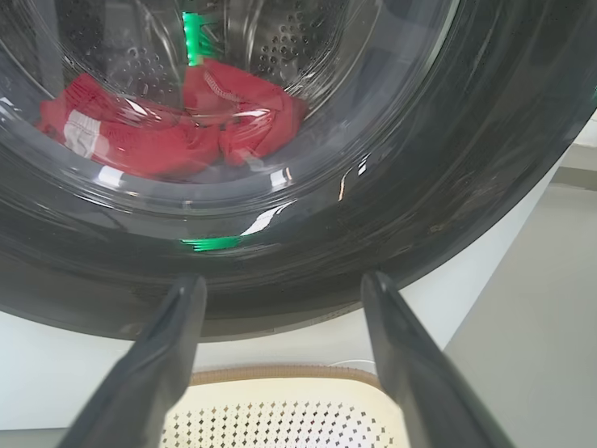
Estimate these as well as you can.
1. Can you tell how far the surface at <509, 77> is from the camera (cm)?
Roughly 22.5 cm.
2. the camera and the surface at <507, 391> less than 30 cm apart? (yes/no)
no
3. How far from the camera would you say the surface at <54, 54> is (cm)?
26.6 cm, roughly.
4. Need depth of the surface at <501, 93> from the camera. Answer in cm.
23.0 cm from the camera.
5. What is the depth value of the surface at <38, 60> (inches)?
About 10.2 in.
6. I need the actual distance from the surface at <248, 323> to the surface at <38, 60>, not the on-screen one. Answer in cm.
About 23.6 cm apart.
